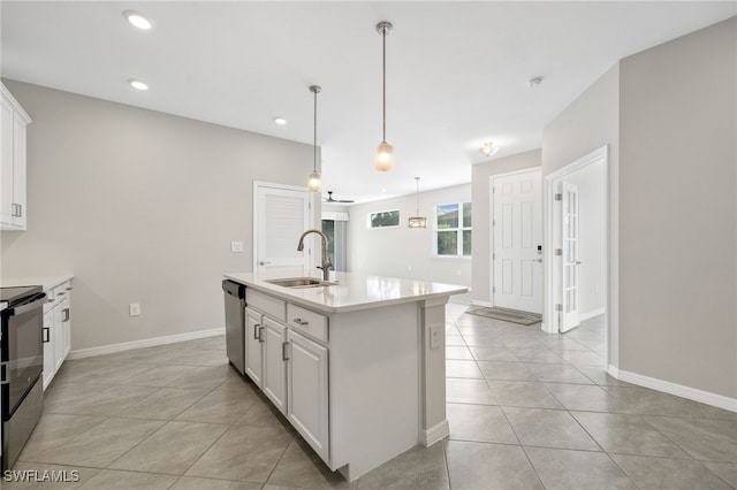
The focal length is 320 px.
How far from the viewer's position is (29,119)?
9.42ft

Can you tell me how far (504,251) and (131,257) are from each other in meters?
5.30

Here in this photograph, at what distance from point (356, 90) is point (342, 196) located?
610 centimetres

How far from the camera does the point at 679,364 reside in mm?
2357

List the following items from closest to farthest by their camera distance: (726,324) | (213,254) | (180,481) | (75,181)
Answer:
(180,481)
(726,324)
(75,181)
(213,254)

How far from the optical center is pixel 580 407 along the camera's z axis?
221cm

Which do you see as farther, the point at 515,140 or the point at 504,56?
the point at 515,140

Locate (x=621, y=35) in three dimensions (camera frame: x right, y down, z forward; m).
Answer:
(1.84, -1.53, 2.31)

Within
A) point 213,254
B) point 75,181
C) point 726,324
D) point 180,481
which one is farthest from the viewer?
point 213,254

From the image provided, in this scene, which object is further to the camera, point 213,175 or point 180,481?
point 213,175

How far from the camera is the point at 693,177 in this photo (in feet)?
7.48

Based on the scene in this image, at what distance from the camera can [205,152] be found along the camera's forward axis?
390 centimetres

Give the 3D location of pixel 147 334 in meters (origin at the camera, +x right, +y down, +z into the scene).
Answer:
(-2.45, 0.99, 3.53)

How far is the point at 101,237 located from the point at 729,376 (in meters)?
5.40

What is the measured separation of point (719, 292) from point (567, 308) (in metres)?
2.02

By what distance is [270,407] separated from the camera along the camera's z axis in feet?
7.25

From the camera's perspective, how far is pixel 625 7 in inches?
80.5

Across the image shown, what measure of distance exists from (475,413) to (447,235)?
6.13 meters

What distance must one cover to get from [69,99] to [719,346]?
584 cm

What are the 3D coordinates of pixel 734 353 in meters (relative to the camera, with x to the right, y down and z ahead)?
(2.44, 0.73, 2.13)

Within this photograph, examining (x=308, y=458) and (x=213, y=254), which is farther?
(x=213, y=254)

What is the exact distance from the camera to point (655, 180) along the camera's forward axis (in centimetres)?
245

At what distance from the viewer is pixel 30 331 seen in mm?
1868
